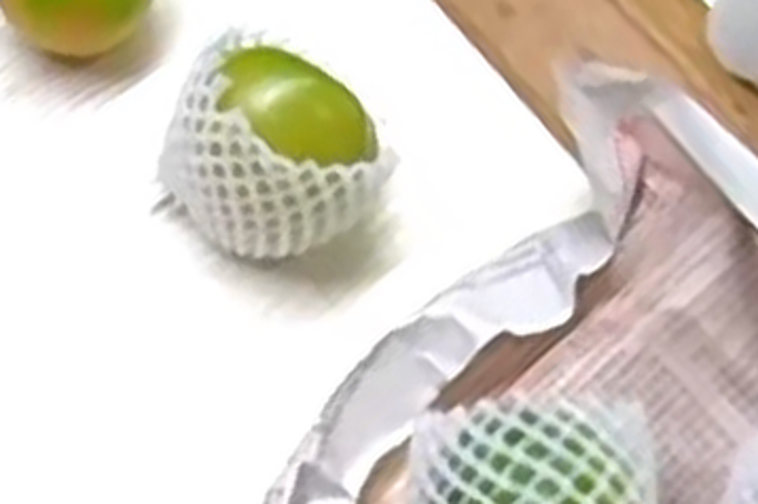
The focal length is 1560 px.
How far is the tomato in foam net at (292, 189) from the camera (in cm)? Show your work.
Edges: (184, 80), (372, 210)
Real span ≈ 6.8 cm
Span in the image = sqrt((372 - 184)^2 + (210 - 80)^2) = 229 px
Depth = focal length * real span / span in the image = 1560 * 6.8 / 229 = 46.3 cm
